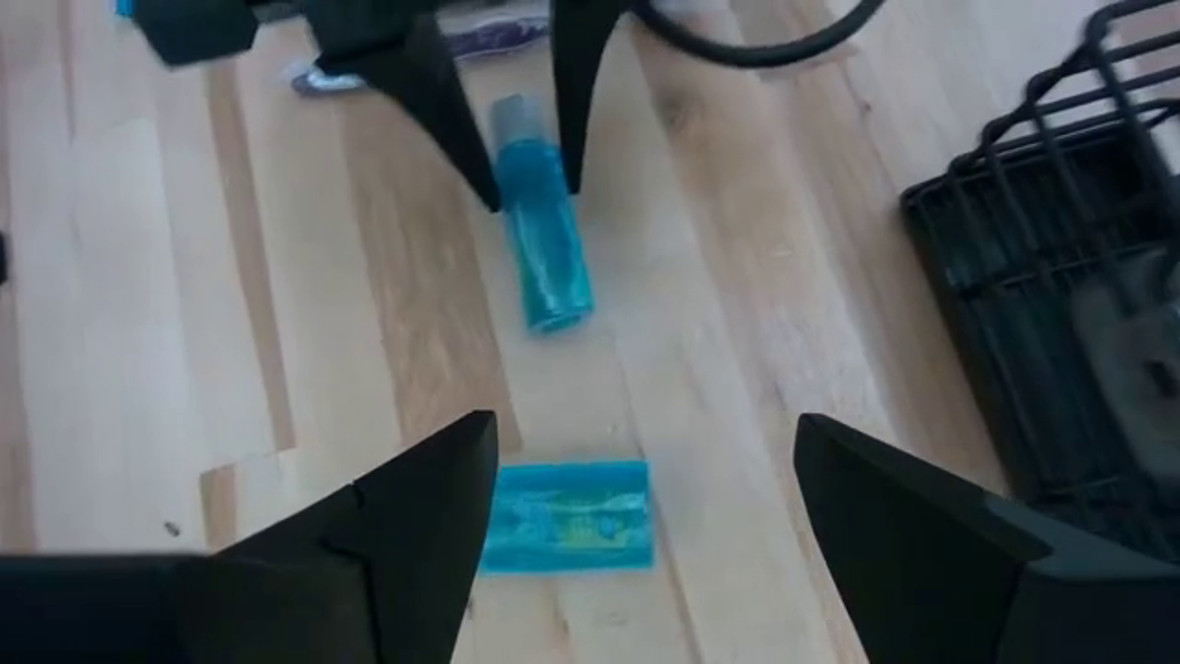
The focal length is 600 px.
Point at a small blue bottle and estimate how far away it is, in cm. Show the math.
Location: (530, 176)
Endpoints: (505, 219), (572, 205)
Span in the image = √((572 - 505)² + (219 - 205)²) = 68 px
Actual span ≈ 2.7 cm
Depth = focal length × actual span / span in the image = 600 × 2.7 / 68 = 23.8 cm
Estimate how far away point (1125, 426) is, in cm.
14.1
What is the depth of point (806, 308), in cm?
22.4
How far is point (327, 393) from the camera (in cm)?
24.2
